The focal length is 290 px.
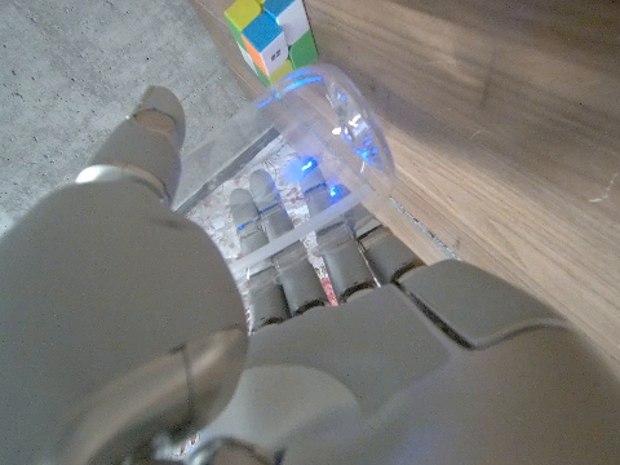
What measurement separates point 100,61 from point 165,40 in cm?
15.3

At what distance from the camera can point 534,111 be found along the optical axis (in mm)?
119

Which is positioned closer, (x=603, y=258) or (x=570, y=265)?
(x=603, y=258)

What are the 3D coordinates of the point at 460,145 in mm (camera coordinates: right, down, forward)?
(88, -47, 171)

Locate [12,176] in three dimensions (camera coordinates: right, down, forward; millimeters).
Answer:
(-718, -124, 686)

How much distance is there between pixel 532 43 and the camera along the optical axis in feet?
0.339

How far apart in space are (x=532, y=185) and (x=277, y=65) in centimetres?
19.7

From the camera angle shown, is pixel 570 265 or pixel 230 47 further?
pixel 230 47

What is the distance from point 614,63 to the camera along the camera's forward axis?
88 millimetres

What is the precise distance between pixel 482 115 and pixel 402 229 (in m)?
0.241

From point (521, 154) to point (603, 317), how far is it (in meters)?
0.102

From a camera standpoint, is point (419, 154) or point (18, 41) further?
point (18, 41)

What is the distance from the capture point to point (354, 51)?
20.4cm

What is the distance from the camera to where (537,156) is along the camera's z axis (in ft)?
0.431

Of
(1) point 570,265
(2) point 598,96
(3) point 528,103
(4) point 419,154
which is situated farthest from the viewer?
(4) point 419,154

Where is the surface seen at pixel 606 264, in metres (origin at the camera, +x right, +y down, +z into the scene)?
(0.138, 0.014, 0.137)

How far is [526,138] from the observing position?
13.1 centimetres

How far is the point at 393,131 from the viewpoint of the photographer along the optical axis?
23.1 cm

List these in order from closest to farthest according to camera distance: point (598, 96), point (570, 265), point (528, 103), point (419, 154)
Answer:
point (598, 96), point (528, 103), point (570, 265), point (419, 154)

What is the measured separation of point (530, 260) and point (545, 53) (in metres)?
0.125

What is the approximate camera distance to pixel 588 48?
9.1 centimetres

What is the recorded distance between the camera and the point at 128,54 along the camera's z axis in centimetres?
67.8

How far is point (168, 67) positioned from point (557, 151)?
0.851 meters
